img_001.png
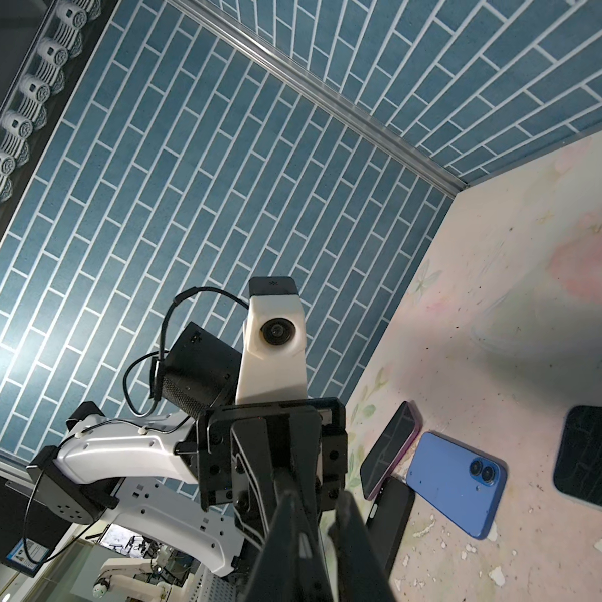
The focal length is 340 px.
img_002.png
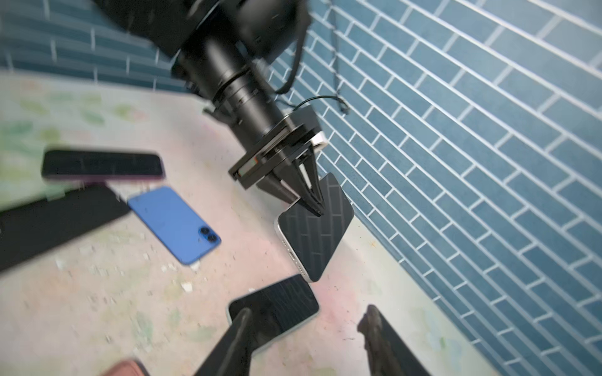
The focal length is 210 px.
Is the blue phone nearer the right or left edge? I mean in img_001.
Right.
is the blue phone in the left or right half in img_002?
Left.
